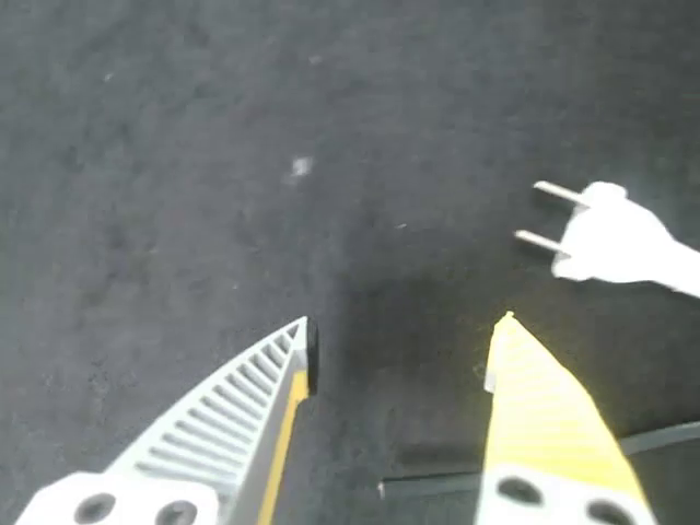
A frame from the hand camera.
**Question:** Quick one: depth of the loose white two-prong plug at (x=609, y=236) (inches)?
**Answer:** 4.7 in.

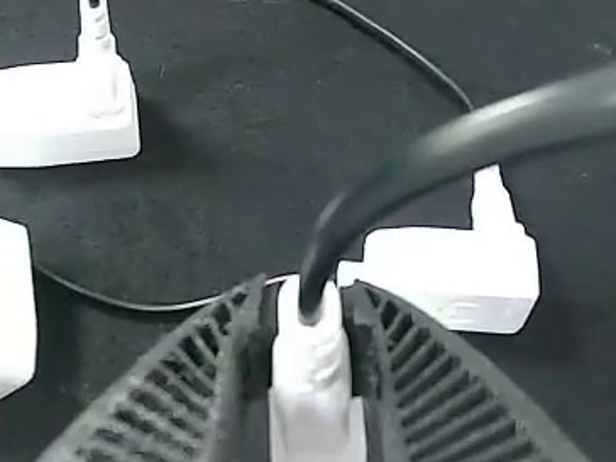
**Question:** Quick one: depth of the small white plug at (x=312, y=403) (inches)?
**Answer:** 4.7 in.

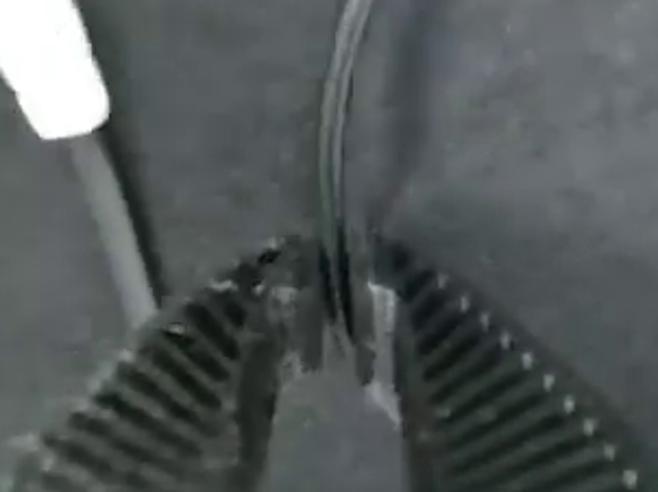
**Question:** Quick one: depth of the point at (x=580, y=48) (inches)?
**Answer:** 4.7 in.

